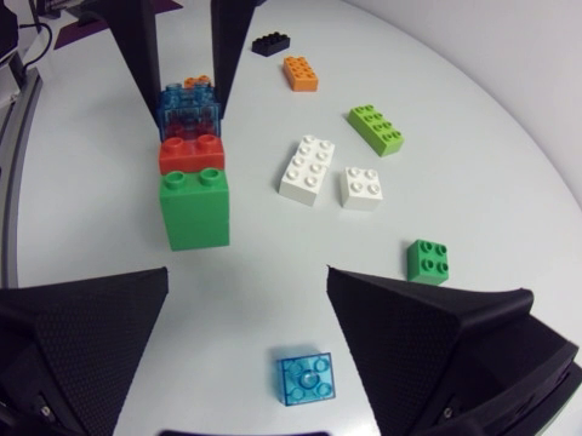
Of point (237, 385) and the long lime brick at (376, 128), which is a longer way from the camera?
That's the long lime brick at (376, 128).

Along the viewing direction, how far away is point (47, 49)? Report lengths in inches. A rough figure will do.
Roughly 8 in.

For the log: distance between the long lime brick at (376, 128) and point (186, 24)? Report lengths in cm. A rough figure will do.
approx 46 cm

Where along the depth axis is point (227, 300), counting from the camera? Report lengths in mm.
The depth is 182 mm.

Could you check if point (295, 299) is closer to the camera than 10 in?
Yes

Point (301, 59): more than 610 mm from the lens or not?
No

